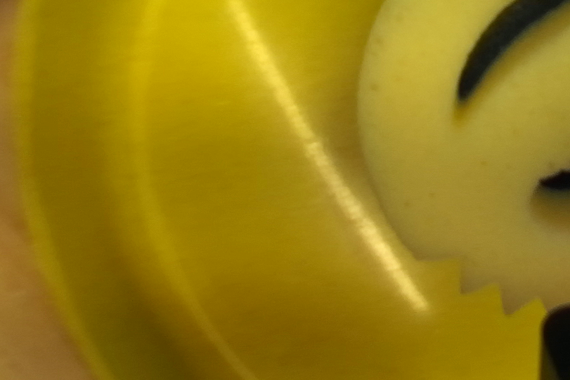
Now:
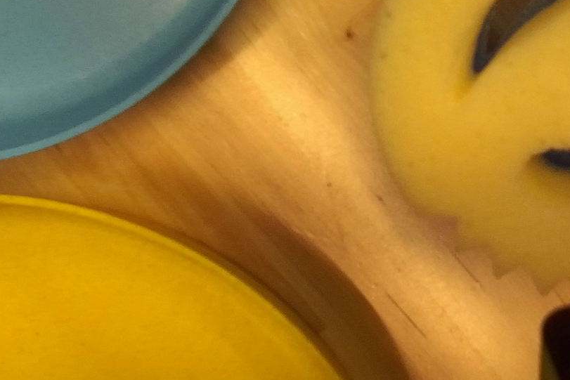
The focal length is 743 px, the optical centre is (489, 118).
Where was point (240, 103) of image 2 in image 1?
out of view
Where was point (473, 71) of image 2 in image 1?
moved
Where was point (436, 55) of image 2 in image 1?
moved
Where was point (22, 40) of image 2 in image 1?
out of view
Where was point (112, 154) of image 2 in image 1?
out of view
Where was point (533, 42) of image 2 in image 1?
moved
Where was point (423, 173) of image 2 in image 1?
moved
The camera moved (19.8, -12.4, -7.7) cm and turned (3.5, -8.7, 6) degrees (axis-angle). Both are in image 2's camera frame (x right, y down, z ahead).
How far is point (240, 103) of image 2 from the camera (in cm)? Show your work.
Match in image 1: out of view, so can't triangulate
Estimated depth ≈ 23.6 cm
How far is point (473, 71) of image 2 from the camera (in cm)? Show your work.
Match in image 1: it moved, so can't triangulate
Estimated depth ≈ 15.7 cm
